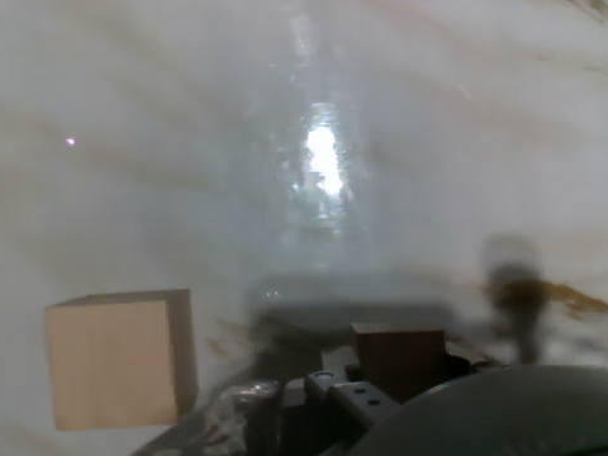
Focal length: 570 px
Operator: Estimate the distance that separates the spot at pixel (227, 265) and the spot at pixel (120, 27). In cm, please. Number only.
Robot: 12.5
Operator: What's the range from the camera to the spot at pixel (227, 265)? In cm, please. Number only.
Robot: 27.6
Operator: I'd like the distance from the camera to the spot at pixel (146, 148). In cm, please. Number only.
Robot: 27.6
Operator: In the actual world, the spot at pixel (36, 328) is how far from the spot at pixel (103, 71)? In cm, please. Number only.
Robot: 12.7
Operator: Give me the range from the camera to the spot at pixel (120, 27). In cm, please. Number only.
Robot: 27.7
Operator: i need the depth for the spot at pixel (176, 145)
In cm, please. Number only.
Robot: 27.6
